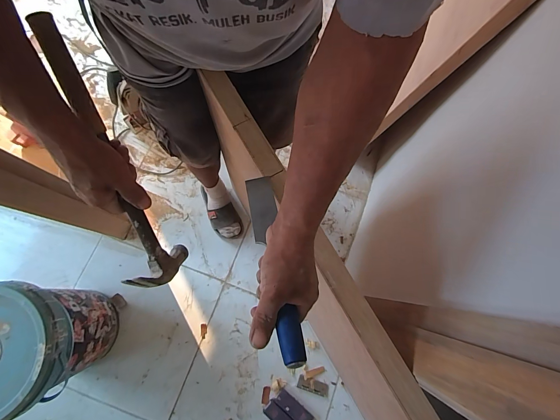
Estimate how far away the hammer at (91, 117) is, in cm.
36.3
